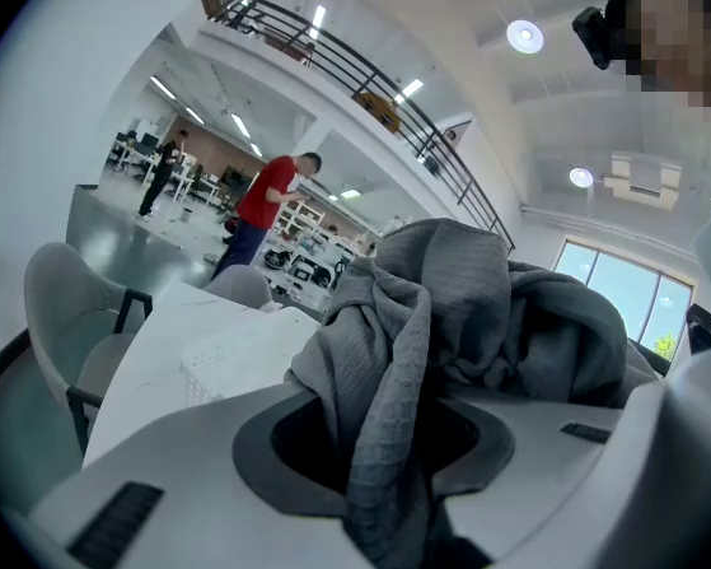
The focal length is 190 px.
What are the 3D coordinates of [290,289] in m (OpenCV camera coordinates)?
(-1.114, 0.091, 3.249)

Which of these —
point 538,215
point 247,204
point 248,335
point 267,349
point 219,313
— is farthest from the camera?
point 538,215

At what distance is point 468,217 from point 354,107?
2842mm

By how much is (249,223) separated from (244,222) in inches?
2.33

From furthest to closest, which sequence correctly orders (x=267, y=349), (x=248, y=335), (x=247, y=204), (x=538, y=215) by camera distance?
(x=538, y=215), (x=247, y=204), (x=267, y=349), (x=248, y=335)

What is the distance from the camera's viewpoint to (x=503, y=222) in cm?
407.1

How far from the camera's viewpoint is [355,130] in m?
2.23

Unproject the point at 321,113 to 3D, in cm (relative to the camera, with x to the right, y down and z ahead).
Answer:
(-50.0, -225.0, 202.5)

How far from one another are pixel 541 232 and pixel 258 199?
6.42 m

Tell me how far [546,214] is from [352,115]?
5.30 m

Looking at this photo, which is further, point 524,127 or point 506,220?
point 506,220

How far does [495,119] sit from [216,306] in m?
5.57

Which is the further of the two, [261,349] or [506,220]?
[506,220]

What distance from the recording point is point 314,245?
2.75 meters

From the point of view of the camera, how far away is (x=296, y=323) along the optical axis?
1.807 feet

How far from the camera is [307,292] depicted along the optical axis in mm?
3325

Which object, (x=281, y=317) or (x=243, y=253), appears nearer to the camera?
(x=281, y=317)

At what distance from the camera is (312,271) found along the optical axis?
115.45 inches

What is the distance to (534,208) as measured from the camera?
150.02 inches

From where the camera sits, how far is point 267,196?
4.829ft

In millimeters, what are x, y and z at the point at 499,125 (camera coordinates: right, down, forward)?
(3160, -3576, 2832)

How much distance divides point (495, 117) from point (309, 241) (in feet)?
15.65

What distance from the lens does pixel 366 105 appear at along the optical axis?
96.96 inches
